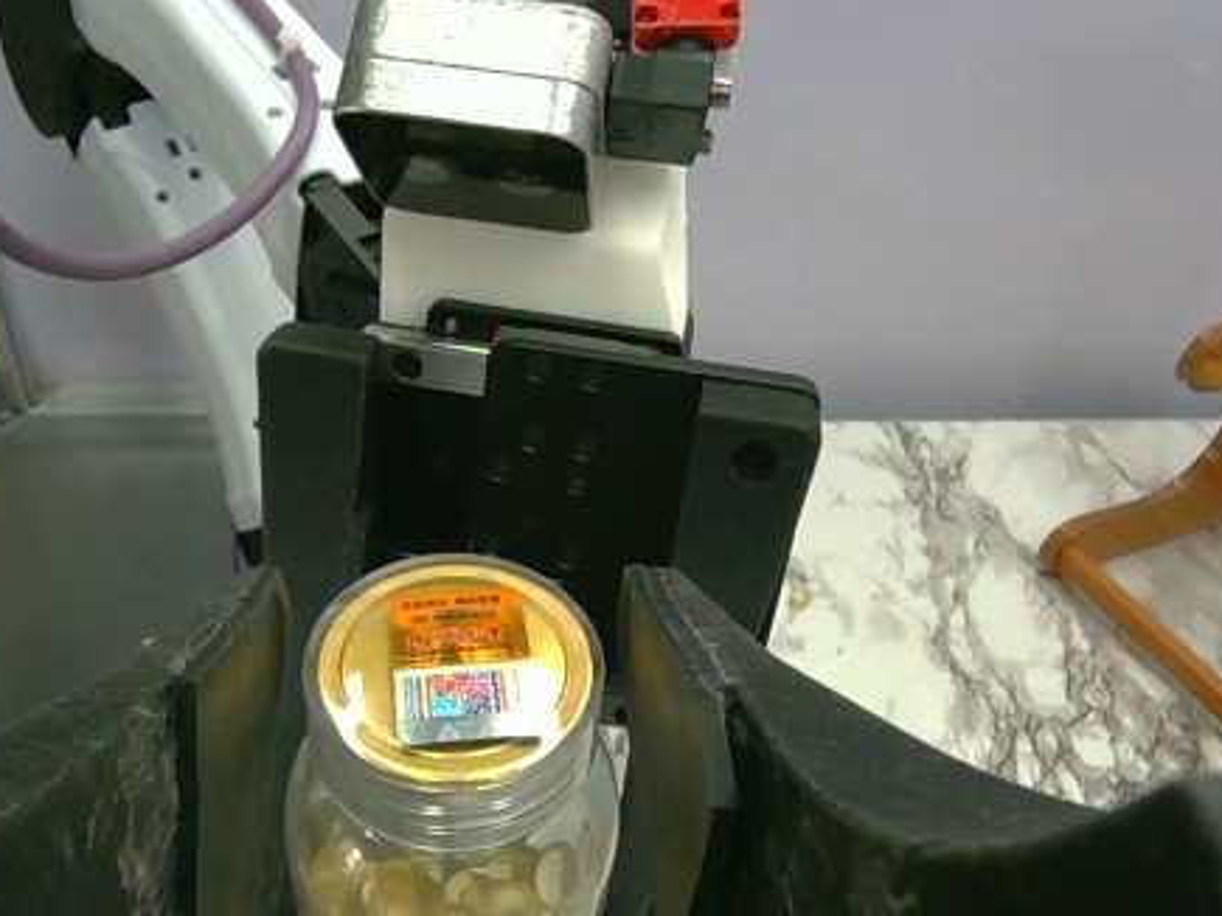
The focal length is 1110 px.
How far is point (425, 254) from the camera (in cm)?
21.5
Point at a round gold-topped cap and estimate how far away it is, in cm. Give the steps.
Position in the image: (453, 667)
Edge pixels: (310, 671), (596, 671)
Apparent size = 596 - 310 = 286 px
True size ≈ 3.7 cm
Depth = focal length × true size / apparent size = 1110 × 3.7 / 286 = 14.4 cm
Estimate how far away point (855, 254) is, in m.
0.776
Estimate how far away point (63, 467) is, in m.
0.742
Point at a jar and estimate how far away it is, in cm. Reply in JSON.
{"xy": [453, 793], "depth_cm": 13.2}
